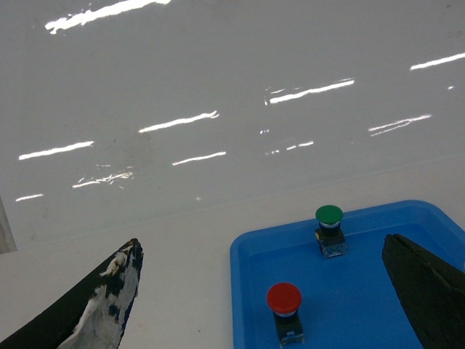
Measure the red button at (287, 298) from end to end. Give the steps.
Physical size: about 3.7 cm
Edge pixels: (267, 298), (301, 298)
Apparent size = 301 - 267 = 34 px
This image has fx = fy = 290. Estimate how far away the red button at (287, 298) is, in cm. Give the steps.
Distance from the camera = focal length * physical size / apparent size = 290 * 3.7 / 34 = 31.6 cm
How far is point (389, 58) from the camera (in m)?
0.591
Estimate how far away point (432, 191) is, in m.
0.533
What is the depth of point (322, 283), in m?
0.408
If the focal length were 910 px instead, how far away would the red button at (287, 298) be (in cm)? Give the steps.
Distance from the camera = focal length * physical size / apparent size = 910 * 3.7 / 34 = 99.0 cm
